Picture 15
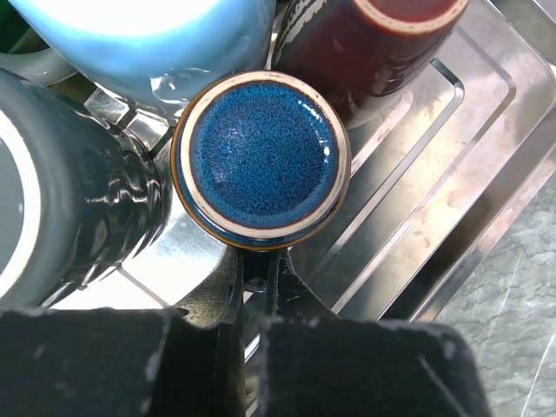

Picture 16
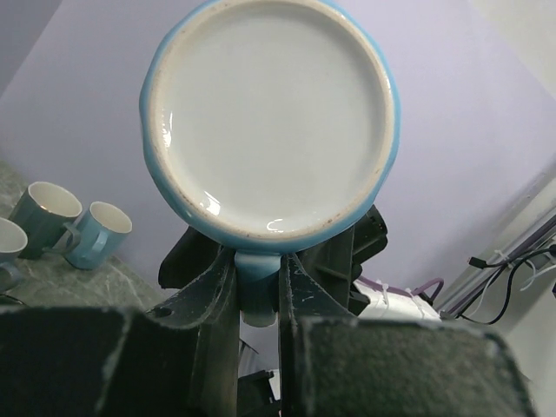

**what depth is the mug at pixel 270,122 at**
about 3.8 in

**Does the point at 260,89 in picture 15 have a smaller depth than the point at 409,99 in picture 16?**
yes

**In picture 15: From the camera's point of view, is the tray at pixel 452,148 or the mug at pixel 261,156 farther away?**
the tray

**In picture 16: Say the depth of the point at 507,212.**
about 28.8 in

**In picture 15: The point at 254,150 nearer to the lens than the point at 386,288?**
yes

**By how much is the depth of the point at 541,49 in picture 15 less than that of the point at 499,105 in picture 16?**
19.6 in

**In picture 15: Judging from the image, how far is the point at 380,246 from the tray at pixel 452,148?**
about 2.7 in

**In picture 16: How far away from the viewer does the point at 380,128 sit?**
about 3.8 in

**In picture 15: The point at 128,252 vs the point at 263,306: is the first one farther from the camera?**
yes

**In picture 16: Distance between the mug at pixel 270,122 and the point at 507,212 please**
about 32.0 in

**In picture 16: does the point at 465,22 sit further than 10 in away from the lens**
yes

